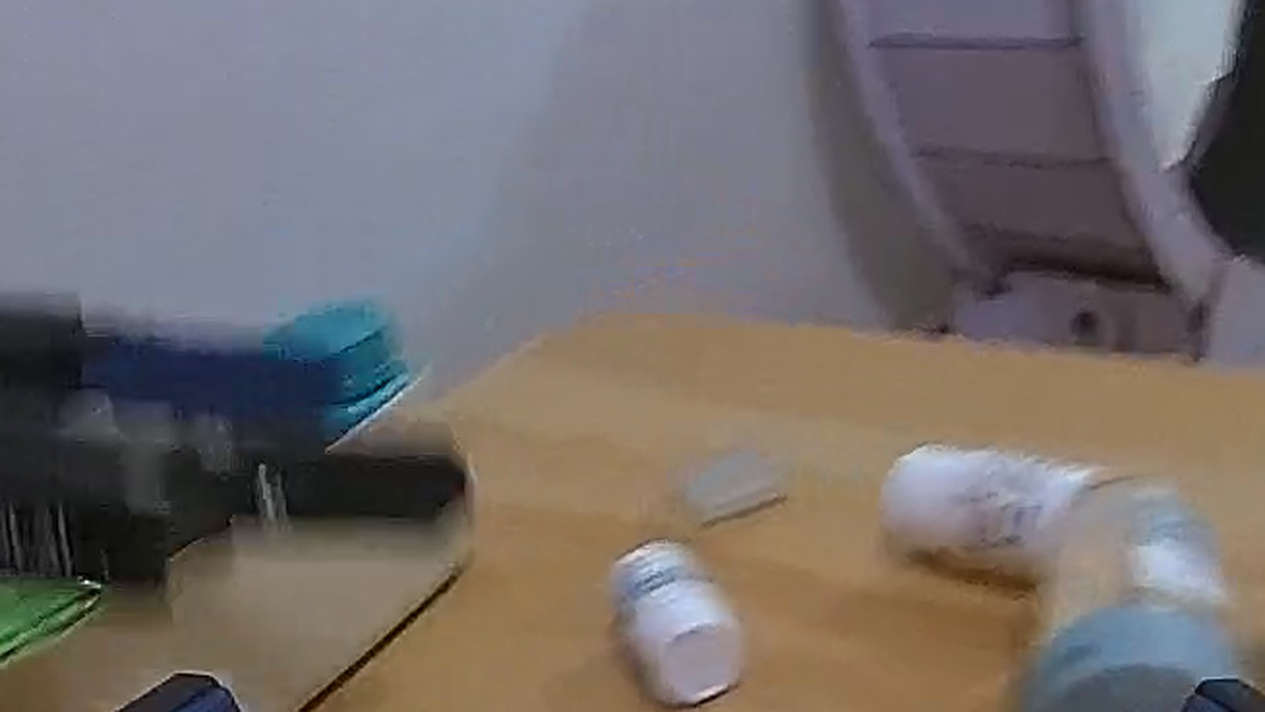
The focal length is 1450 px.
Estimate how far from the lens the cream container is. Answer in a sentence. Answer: The picture puts the cream container at a depth of 43.8 cm.
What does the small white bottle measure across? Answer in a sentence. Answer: The small white bottle is approximately 3.2 cm in width.
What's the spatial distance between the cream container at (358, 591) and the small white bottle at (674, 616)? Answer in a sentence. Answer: The straight-line distance between the cream container and the small white bottle is 11.3 cm.
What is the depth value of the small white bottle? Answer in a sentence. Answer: From the viewpoint of this photo, the small white bottle is 38.4 cm away.
